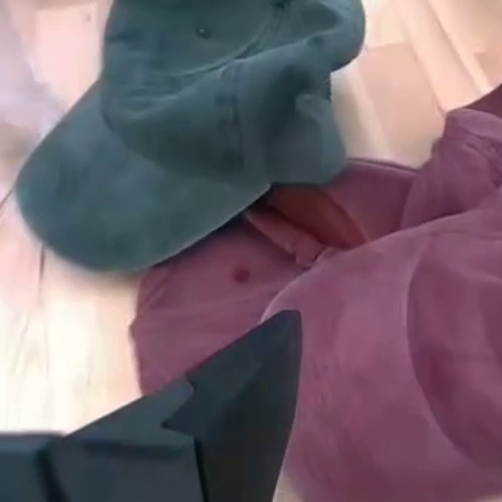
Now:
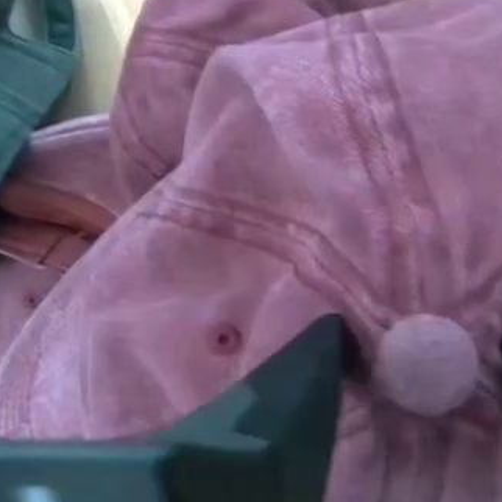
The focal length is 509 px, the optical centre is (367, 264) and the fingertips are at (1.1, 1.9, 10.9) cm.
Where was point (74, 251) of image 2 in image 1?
[312, 249]
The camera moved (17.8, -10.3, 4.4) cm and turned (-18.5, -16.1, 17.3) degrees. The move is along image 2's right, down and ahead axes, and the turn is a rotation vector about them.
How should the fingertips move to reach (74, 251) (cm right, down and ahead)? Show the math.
Same point in image 1: (312, 249)
Lens distortion: small
Without the rotation = (312, 249) rotated by (18.5, 16.1, -17.3) degrees = (428, 74)
Disparity in x = 428 − 74 = 354 px
Pixels from centre = 428 − 367 = 61 px
Depth = (focal length × move right − pixels from centre × move ahead) ÷ disparity = (509 × 17.8 − 61 × 4.4) ÷ 354 = (9060.2 − 268.4) ÷ 354 = 8791.8 ÷ 354 = 24.8 cm
Right of the camera = (x − centre x) × depth ÷ focal length = (74 − 367) × 24.8 ÷ 509 = -14.3 cm
Down from the camera = (y − centre y) × depth ÷ focal length = (251 − 264) × 24.8 ÷ 509 = -0.6 cm
Offset = (right, down, depth) − fingertips = (-14.3, -0.6, 24.8) − (1.1, 1.9, 10.9) = (-15.4, -2.5, 13.9) cm
If I closed now, would that point be between the fingertips? no
